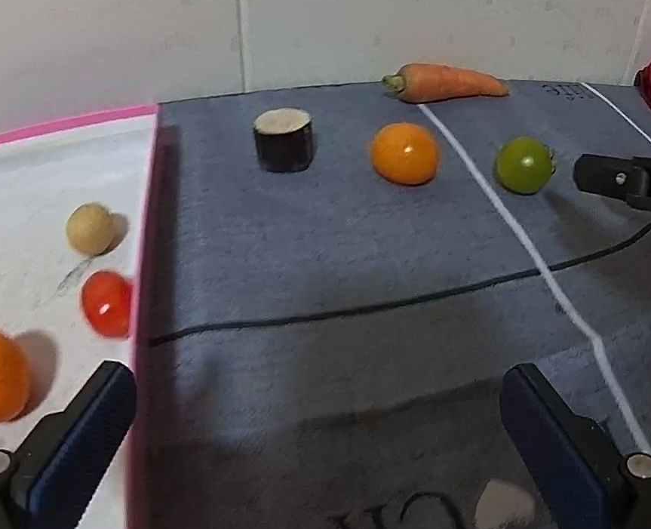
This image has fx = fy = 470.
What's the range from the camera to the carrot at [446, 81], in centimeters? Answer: 31.7 cm
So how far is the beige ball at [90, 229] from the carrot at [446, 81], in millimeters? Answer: 263 mm
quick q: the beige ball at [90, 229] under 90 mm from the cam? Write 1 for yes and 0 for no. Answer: 0
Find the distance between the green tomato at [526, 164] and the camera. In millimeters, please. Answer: 241 mm
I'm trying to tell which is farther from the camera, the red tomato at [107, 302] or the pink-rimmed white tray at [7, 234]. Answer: the pink-rimmed white tray
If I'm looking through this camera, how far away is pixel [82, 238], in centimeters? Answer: 20.2 cm
